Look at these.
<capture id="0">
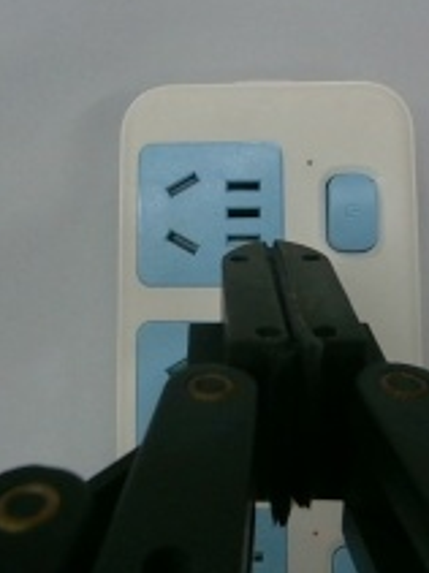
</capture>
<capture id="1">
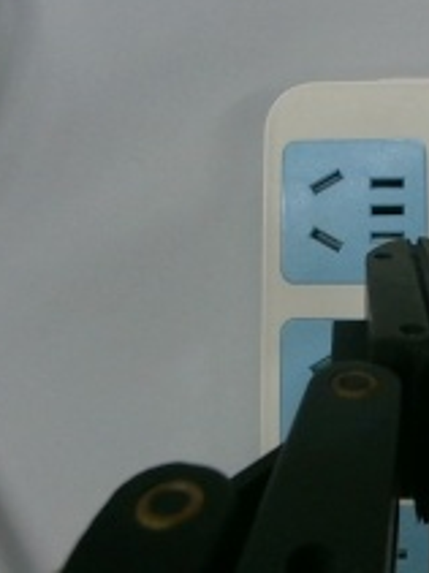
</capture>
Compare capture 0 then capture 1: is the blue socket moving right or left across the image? right
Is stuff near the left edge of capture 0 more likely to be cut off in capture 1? no
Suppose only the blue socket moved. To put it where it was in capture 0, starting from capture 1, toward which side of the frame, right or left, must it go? left
